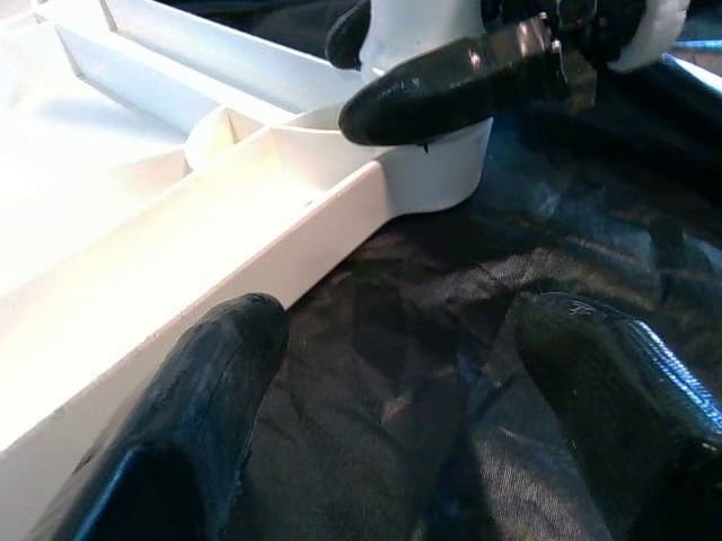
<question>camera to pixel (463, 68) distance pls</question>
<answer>0.14 meters.</answer>
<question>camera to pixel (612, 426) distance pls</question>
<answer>0.07 meters.</answer>
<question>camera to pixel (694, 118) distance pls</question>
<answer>0.20 meters.</answer>
